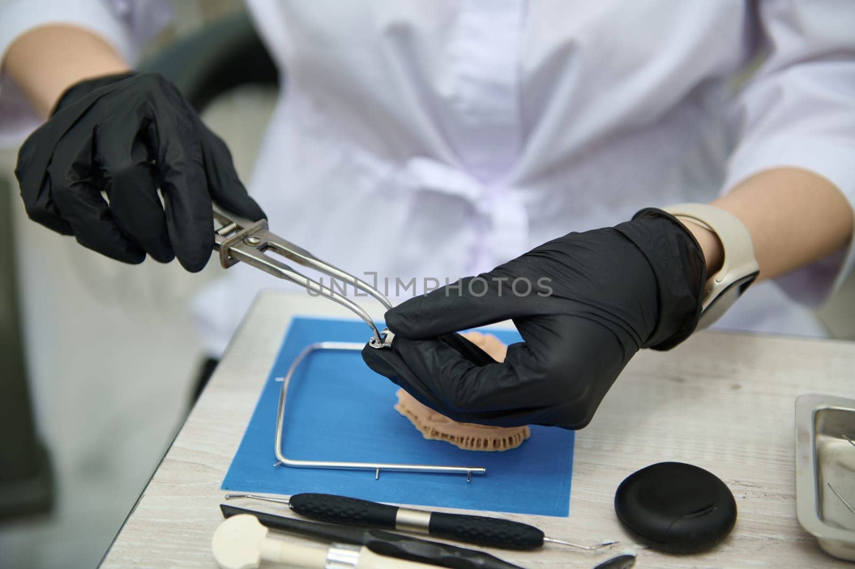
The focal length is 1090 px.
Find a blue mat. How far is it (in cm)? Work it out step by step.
Pixel: (384, 436)
Opposite edges: (258, 405), (568, 490)
Apparent span = sqrt((568 - 258)^2 + (490 - 405)^2) = 321 px
Physical span: about 14.9 cm
Distance from the camera = focal length * physical span / apparent span = 1090 * 14.9 / 321 = 50.6 cm
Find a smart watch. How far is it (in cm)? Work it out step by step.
Pixel: (732, 259)
Opposite edges: (712, 206), (730, 306)
Apparent span = sqrt((730 - 712)^2 + (306 - 206)^2) = 102 px
Physical span: about 5.0 cm
Distance from the camera = focal length * physical span / apparent span = 1090 * 5.0 / 102 = 53.4 cm
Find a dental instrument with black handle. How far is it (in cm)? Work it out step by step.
Pixel: (417, 520)
Opposite edges: (226, 496), (612, 543)
Apparent span = sqrt((612 - 226)^2 + (543 - 496)^2) = 389 px
Physical span: about 16.3 cm
Distance from the camera = focal length * physical span / apparent span = 1090 * 16.3 / 389 = 45.7 cm
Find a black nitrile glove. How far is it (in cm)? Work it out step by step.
Pixel: (552, 325)
Opposite edges: (398, 383), (704, 263)
Apparent span = sqrt((704 - 398)^2 + (383 - 263)^2) = 329 px
Physical span: about 14.6 cm
Distance from the camera = focal length * physical span / apparent span = 1090 * 14.6 / 329 = 48.4 cm
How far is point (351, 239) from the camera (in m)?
0.694
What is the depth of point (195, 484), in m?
0.485
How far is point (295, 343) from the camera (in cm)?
57.8
